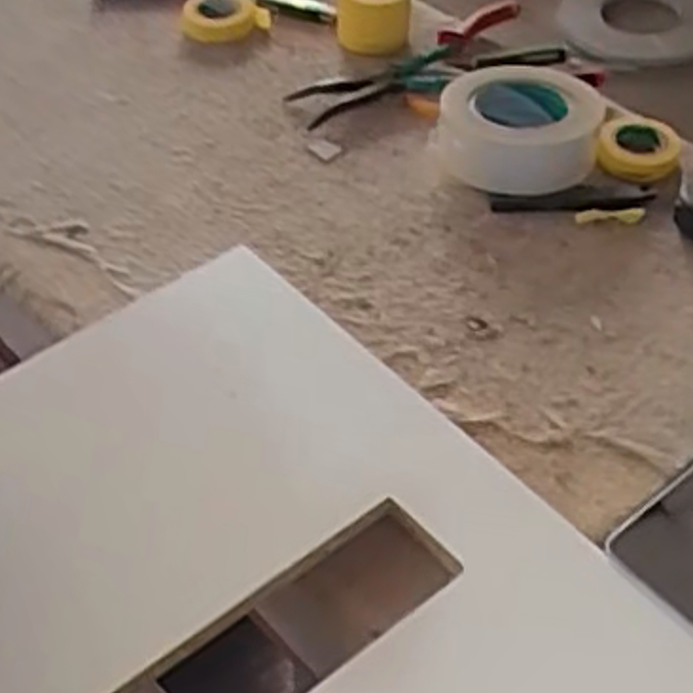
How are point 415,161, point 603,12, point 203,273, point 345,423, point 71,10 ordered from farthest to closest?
1. point 603,12
2. point 71,10
3. point 415,161
4. point 203,273
5. point 345,423

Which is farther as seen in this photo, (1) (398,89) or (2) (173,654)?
(1) (398,89)

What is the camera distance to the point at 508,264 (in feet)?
2.650

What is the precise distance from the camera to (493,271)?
801 millimetres

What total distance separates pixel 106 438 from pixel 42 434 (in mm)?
39

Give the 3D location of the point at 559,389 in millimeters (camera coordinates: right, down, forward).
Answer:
(139, 28, 718)

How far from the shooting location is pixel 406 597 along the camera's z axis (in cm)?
60.3

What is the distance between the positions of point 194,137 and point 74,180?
0.109 m

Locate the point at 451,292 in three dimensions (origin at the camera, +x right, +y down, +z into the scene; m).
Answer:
(0.075, -0.038, 0.781)

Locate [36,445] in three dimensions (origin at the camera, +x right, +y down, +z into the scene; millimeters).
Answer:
(-186, 60, 655)

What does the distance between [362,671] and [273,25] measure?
63.9 centimetres

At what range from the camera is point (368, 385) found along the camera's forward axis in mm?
702

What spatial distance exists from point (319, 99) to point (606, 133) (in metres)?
0.235

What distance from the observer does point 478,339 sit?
2.453ft

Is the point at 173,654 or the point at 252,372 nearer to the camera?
the point at 173,654

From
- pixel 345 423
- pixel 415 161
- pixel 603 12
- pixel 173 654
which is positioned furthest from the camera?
pixel 603 12

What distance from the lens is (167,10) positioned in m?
1.036

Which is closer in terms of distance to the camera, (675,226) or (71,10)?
(675,226)

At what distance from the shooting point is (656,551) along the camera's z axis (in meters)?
0.614

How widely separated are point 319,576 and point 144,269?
0.954 feet

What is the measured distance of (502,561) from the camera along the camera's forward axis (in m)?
0.610

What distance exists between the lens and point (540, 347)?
744mm

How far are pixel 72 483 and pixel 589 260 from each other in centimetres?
40.2
